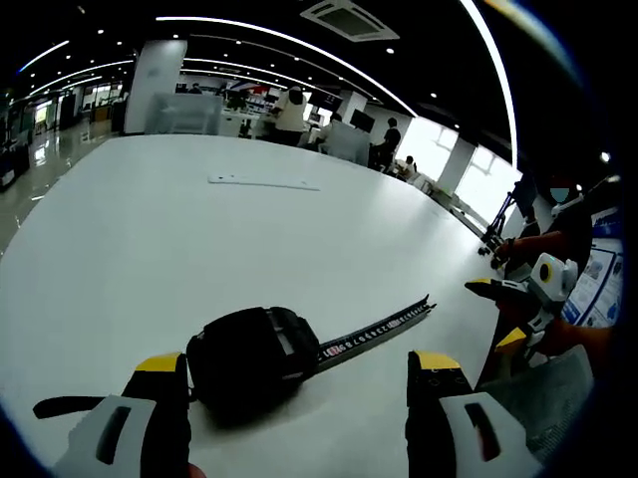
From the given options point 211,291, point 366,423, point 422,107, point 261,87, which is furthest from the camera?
point 261,87

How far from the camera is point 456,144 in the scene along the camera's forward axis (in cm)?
388.9

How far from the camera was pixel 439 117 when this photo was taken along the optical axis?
407.0 cm

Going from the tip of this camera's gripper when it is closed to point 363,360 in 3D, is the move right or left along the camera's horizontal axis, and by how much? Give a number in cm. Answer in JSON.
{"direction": "right", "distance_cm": 5.5}

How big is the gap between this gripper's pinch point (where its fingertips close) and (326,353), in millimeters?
81

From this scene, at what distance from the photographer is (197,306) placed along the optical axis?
19.2 centimetres

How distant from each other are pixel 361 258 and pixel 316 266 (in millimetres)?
91

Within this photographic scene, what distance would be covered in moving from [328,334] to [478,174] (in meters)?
5.58

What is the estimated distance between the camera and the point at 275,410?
0.449 ft

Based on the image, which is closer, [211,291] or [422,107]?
[211,291]

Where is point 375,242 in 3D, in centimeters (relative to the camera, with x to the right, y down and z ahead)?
(13.3, -1.8, 40.1)

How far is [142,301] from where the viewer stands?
0.17 meters

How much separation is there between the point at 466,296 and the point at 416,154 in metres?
6.12

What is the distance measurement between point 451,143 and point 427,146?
0.75 meters

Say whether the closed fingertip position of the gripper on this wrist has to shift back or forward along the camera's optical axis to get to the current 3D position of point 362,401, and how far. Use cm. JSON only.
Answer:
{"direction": "forward", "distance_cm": 4.3}

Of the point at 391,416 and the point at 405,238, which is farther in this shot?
the point at 405,238

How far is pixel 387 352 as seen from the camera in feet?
0.69

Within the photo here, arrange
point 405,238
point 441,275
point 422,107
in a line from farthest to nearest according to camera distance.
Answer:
point 422,107 > point 405,238 > point 441,275

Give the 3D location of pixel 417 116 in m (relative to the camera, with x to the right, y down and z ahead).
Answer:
(3.225, -3.991, 4.675)

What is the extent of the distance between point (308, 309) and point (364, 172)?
84.6 centimetres

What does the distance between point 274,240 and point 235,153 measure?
0.48 m

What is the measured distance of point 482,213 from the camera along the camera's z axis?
3.53m

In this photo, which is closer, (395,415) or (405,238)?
(395,415)

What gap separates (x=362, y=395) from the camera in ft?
0.54

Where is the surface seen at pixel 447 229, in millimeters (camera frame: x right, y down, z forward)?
(520, -83, 665)

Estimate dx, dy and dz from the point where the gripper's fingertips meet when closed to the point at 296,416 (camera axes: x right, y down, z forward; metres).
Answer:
(-0.012, 0.078, 0.021)

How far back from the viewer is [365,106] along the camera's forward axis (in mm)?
5812
